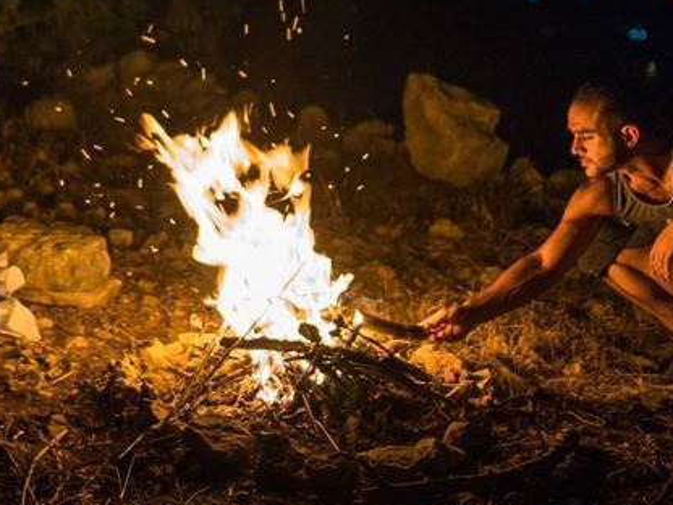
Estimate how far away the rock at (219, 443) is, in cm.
427.3
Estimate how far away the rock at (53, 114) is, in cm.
842.2
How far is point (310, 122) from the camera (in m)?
8.547
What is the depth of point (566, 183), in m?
7.406
